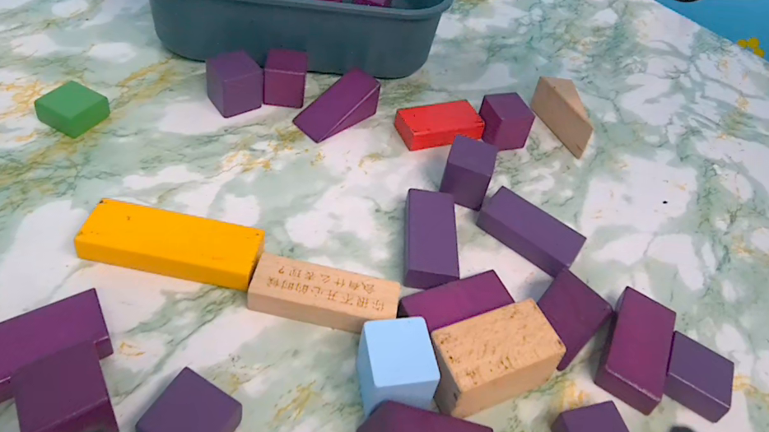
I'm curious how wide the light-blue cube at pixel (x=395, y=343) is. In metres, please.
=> 0.035 metres
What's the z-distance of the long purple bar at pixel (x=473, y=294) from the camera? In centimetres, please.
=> 29.6 centimetres
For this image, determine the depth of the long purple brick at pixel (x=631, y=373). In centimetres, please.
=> 27.5 centimetres
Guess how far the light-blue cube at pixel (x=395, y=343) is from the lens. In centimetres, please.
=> 24.9 centimetres
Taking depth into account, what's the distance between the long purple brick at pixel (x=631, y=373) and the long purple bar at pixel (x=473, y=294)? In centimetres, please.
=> 8.4 centimetres
